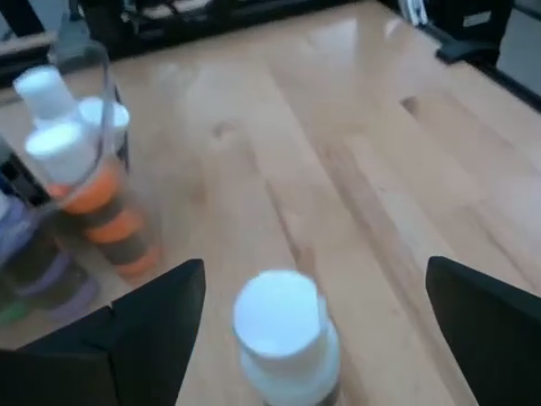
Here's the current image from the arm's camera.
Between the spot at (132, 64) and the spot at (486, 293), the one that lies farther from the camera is the spot at (132, 64).
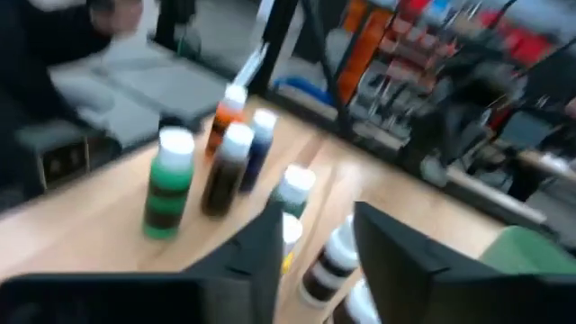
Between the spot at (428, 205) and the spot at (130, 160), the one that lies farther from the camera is the spot at (428, 205).
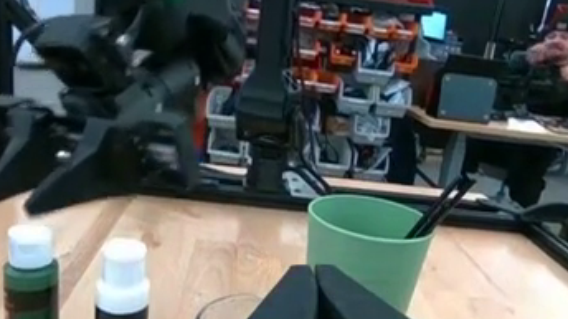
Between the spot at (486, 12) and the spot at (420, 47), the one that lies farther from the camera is the spot at (486, 12).
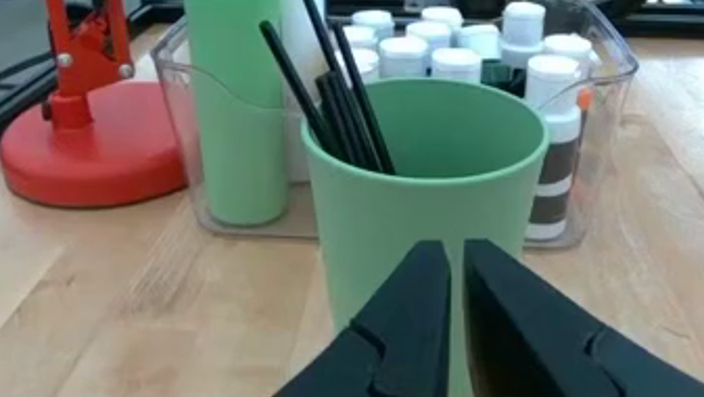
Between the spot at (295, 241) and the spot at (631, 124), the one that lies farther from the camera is the spot at (631, 124).
